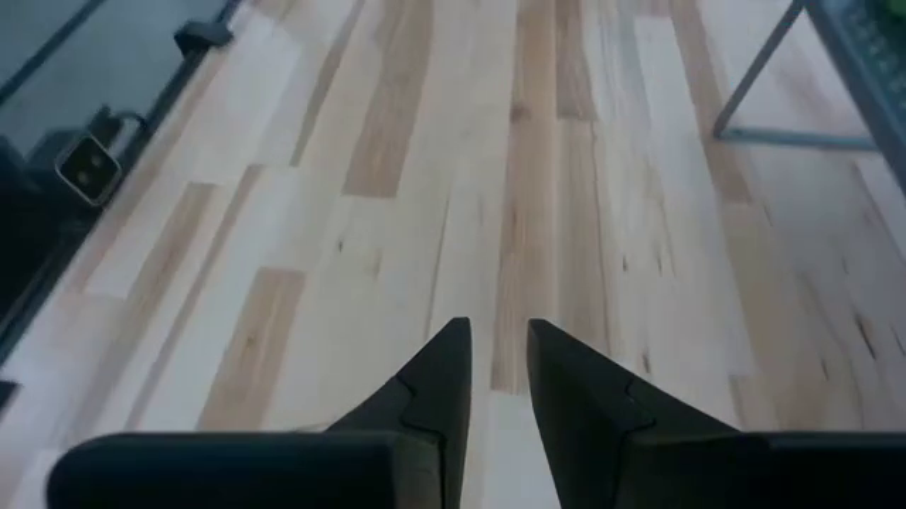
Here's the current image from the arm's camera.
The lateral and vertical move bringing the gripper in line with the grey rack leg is 24.6 cm to the right and 1.5 cm up.
